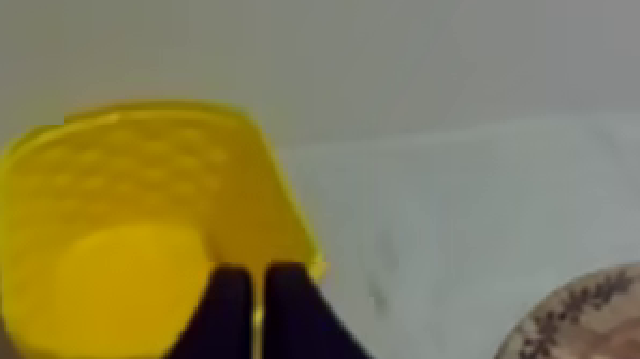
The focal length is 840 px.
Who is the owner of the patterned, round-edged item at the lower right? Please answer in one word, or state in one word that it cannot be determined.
Unknown
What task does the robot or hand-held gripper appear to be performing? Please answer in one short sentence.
The gripper appears to be reaching toward or placing something in a yellow container.
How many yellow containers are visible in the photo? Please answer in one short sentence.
There is one yellow container visible.
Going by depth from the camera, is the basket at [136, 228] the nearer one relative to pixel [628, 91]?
Yes.
